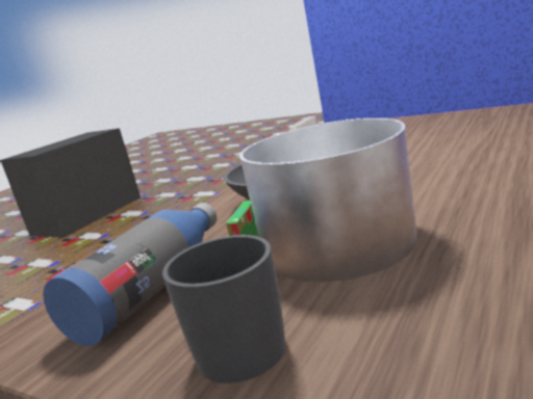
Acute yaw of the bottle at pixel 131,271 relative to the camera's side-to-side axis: 64°
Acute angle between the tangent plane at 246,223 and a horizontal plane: 90°
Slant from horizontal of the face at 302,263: 89°
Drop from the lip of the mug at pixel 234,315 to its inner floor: 7.1 cm
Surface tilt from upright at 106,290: 24°
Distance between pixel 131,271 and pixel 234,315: 14.3 cm
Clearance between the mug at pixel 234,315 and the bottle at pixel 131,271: 4.3 cm
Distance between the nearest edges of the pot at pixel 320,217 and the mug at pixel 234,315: 6.2 cm
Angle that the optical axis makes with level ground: 18°
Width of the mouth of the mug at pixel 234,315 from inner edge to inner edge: 6.6 cm
